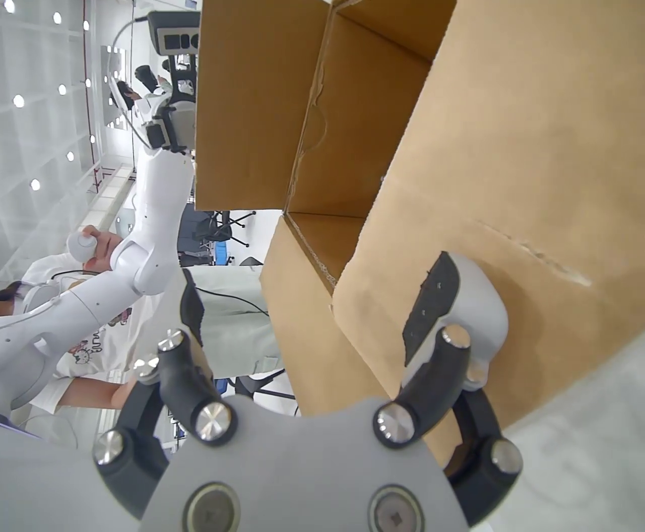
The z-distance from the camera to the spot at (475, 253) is 10.4 centimetres.
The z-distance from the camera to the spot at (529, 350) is 8.5 centimetres.
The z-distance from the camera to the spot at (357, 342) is 17.0 centimetres.
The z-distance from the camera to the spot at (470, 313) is 7.5 centimetres.
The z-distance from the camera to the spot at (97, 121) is 503.6 centimetres.
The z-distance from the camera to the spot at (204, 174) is 26.9 centimetres.
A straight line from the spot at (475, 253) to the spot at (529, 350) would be 4.4 centimetres long.
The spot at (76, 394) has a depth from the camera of 55.8 centimetres.
